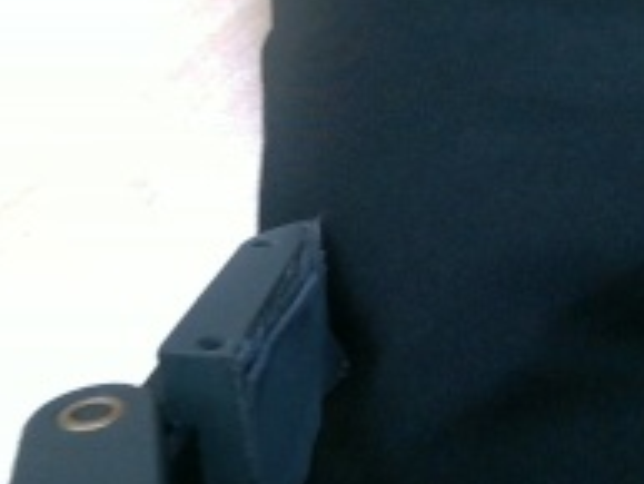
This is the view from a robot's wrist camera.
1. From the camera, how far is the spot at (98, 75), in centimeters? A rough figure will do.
About 15 centimeters from the camera.
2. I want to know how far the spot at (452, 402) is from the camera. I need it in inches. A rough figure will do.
The depth is 4 inches.
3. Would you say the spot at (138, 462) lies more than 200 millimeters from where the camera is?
Nope
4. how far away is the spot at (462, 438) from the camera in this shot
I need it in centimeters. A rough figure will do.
About 10 centimeters.
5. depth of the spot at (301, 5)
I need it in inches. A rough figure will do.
About 5 inches from the camera.
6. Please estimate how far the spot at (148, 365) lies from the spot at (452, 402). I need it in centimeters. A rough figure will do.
That's roughly 6 centimeters.
